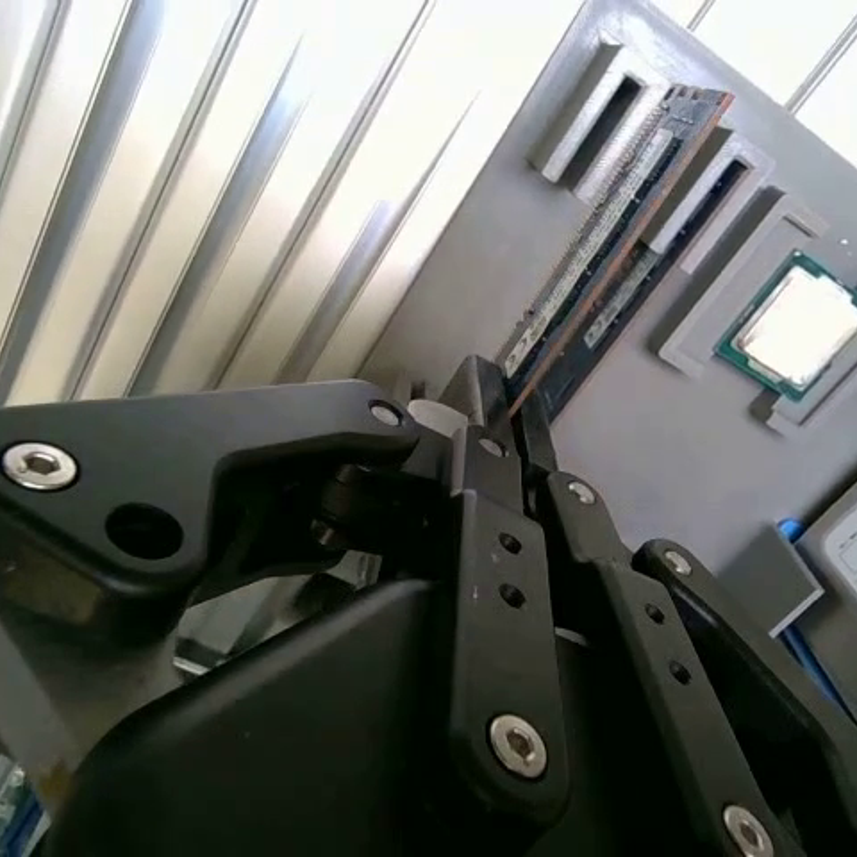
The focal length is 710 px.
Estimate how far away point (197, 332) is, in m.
0.23
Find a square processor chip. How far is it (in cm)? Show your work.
Position in the image: (798, 322)
Endpoints: (754, 377), (836, 283)
Size in the image = sqrt((836 - 754)**2 + (377 - 283)**2) = 125 px
Real size ~ 3.6 cm
Distance from the camera = focal length * real size / size in the image = 710 * 3.6 / 125 = 20.4 cm
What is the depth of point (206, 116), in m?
0.20
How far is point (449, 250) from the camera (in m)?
0.21
